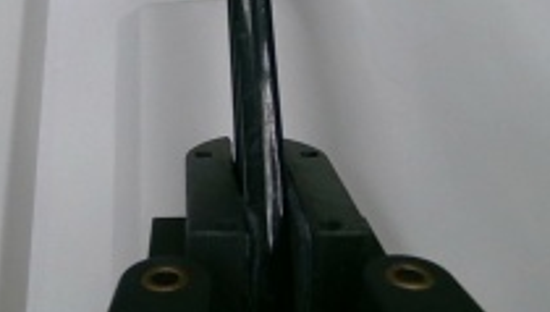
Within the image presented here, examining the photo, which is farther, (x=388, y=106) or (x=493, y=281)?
(x=388, y=106)

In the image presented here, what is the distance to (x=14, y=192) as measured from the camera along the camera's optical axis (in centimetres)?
12.8

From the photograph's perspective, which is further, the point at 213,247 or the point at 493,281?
the point at 493,281

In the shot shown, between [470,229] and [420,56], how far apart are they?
45 mm

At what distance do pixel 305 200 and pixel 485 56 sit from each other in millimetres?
76

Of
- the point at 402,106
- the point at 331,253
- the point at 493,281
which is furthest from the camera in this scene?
the point at 402,106

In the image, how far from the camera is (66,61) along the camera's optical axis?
15.4 cm

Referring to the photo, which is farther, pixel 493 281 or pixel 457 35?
pixel 457 35

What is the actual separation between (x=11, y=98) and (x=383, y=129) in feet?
0.306

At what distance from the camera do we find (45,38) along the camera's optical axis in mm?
156

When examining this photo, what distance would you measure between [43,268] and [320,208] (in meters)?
0.075

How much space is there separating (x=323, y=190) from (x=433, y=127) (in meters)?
0.054

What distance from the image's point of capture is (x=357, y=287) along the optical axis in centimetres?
7.6

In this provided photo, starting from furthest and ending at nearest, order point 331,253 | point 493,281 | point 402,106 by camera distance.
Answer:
point 402,106 → point 493,281 → point 331,253

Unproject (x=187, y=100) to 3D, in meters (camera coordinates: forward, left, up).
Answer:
(0.140, 0.022, 0.014)

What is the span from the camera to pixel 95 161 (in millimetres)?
137

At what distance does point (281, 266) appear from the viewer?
85 millimetres

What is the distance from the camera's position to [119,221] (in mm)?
127

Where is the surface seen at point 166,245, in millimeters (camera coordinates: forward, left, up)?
(87, 17, -14)

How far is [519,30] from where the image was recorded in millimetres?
139

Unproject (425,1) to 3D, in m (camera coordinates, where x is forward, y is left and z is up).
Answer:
(0.148, -0.037, 0.039)

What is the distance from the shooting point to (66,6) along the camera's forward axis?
15.9cm

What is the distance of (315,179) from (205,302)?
3.1cm
